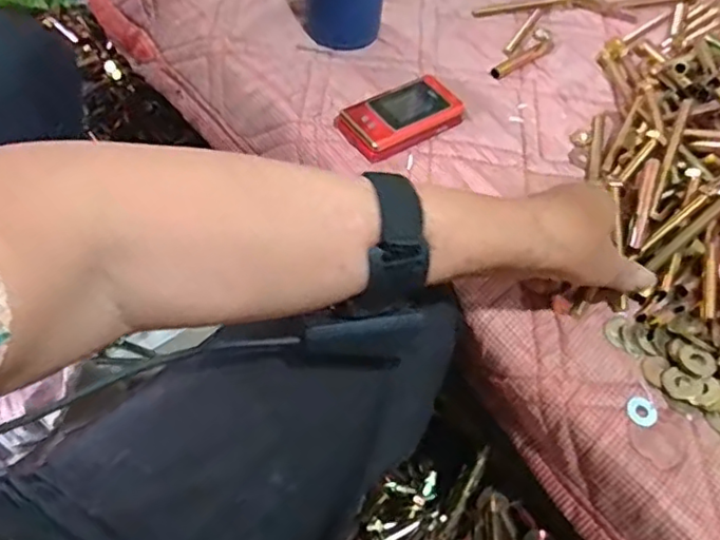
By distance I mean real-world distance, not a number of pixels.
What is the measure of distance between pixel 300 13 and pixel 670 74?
36.7 cm

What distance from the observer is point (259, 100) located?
0.57 meters

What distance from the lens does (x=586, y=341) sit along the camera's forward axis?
1.456ft

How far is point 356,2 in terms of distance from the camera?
1.964ft

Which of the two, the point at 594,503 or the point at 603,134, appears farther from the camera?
the point at 603,134

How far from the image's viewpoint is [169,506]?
36.8cm

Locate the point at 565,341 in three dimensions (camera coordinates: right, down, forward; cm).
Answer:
(14.4, 5.0, 44.3)

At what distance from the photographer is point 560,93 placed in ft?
2.01

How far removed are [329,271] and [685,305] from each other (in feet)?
0.95

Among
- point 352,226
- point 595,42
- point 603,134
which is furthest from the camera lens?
point 595,42

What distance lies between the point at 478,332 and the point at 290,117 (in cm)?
25.7

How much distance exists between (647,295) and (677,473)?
0.425ft

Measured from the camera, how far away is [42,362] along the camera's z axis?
0.802 feet

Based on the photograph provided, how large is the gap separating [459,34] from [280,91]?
8.27 inches

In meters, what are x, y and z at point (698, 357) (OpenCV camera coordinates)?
(0.231, 0.060, 0.432)

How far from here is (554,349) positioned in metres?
0.44

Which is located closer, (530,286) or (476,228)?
(476,228)

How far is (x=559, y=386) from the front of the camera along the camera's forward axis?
42.4 cm

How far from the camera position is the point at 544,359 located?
43.3cm

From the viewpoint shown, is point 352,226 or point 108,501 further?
point 108,501

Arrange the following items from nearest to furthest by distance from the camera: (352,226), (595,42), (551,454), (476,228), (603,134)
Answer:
(352,226) < (476,228) < (551,454) < (603,134) < (595,42)

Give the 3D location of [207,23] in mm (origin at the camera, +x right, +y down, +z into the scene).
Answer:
(-152, -245, 628)

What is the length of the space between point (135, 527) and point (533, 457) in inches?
10.66
